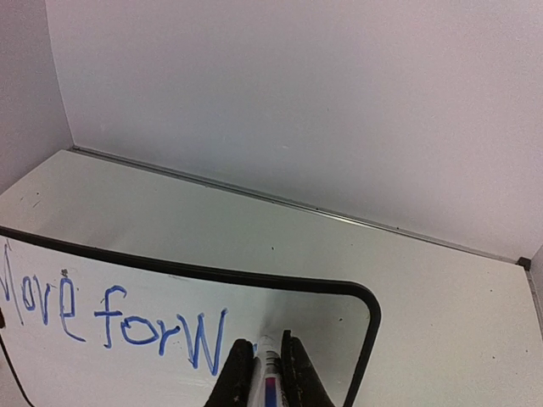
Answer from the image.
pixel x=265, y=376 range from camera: 7.4 cm
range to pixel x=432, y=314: 34.4 cm
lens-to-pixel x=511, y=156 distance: 33.4 cm
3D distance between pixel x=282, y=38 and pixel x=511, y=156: 38.9 cm
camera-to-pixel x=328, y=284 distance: 13.7 cm
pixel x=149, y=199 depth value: 51.0 cm
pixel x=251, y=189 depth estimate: 56.6 cm
